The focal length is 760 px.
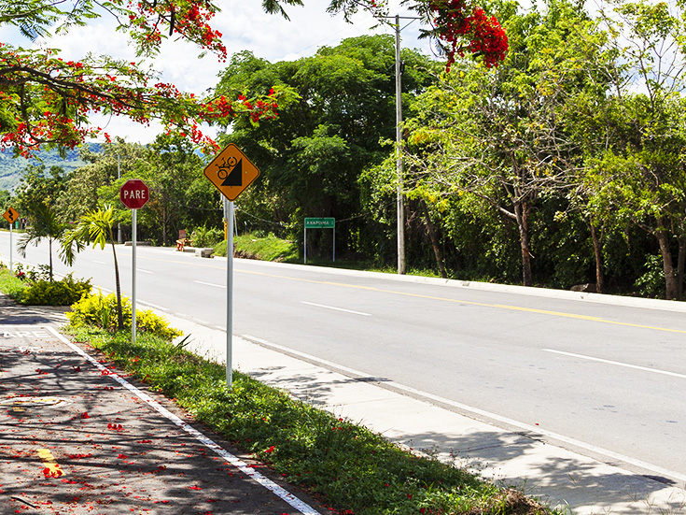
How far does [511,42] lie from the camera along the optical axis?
24.4m

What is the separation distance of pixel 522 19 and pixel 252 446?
2170cm

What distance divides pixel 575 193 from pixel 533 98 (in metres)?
3.16

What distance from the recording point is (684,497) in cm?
555

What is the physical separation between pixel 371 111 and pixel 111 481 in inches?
1189

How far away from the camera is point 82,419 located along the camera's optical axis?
7167mm

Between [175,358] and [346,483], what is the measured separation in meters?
5.42

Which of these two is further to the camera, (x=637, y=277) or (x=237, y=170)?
(x=637, y=277)

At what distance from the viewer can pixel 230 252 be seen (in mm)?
7986

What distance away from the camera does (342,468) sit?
566 cm

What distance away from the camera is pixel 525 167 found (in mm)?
22505

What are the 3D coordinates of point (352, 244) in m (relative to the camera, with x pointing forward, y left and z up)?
(37.96, -0.43, 0.65)

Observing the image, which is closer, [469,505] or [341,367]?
[469,505]

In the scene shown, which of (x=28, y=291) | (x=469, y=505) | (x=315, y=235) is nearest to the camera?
(x=469, y=505)

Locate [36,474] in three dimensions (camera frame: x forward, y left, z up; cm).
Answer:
(547, 230, -163)

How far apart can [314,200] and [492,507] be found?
105ft

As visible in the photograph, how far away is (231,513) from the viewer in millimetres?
4872

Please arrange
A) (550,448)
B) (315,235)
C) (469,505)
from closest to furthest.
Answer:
1. (469,505)
2. (550,448)
3. (315,235)

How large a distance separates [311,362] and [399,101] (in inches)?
752

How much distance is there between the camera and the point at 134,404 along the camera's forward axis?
7.92m

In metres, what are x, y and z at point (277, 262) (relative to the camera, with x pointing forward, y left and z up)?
(40.26, 3.51, -0.25)

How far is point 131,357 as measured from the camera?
34.0ft

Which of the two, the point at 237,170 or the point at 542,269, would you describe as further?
the point at 542,269
